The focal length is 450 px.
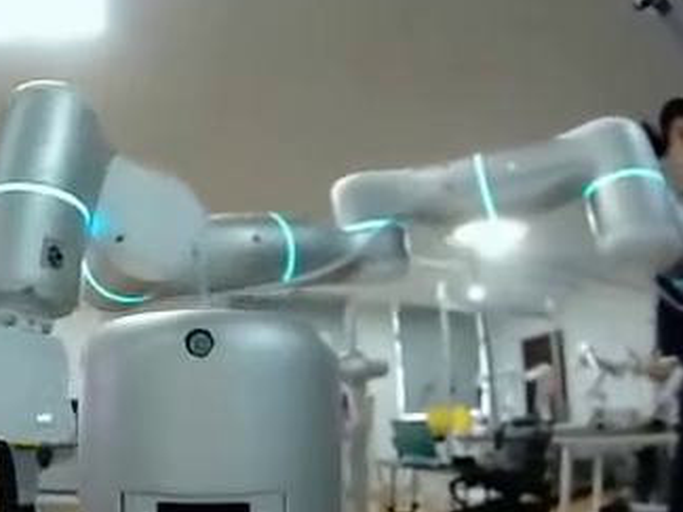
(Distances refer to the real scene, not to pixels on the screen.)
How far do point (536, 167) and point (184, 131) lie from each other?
244.0cm

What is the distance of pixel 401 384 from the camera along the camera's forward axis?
16.617ft

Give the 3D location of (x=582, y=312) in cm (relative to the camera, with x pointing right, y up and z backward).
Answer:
(284.1, -46.2, -464.2)

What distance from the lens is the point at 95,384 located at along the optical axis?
6.6cm

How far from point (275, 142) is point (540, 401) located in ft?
13.29

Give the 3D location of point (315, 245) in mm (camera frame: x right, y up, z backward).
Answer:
(-33, 13, -568)

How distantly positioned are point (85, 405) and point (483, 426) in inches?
212.58

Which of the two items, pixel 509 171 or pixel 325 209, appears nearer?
pixel 509 171

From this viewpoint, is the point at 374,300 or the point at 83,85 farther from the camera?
the point at 374,300

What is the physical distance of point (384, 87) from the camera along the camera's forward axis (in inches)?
96.45

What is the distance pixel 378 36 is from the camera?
81.88 inches

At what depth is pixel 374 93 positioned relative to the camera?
98.40 inches

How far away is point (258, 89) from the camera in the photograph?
2.36 m

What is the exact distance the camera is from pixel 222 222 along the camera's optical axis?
19.13 inches

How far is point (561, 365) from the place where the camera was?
4663mm

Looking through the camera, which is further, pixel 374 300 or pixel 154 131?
pixel 374 300

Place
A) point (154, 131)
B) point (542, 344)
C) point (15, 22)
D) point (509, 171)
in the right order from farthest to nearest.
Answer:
1. point (542, 344)
2. point (154, 131)
3. point (15, 22)
4. point (509, 171)

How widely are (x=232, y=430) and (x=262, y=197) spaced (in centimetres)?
349.5

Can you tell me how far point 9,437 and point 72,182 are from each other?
191 mm

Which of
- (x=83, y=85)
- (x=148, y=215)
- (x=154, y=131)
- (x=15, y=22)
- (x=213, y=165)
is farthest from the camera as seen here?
(x=213, y=165)

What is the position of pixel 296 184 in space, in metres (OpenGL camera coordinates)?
(-0.324, 0.547, -3.375)

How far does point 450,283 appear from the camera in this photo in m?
5.46

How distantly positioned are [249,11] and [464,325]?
14.388 ft
